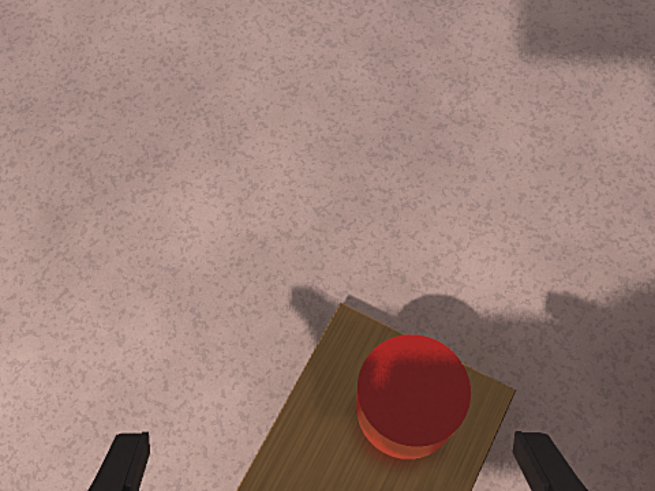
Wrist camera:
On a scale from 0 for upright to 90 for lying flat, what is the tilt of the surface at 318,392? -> roughly 90°
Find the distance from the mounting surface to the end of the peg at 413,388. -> roughly 33 mm
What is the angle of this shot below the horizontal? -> roughly 67°
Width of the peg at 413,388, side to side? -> roughly 36 mm
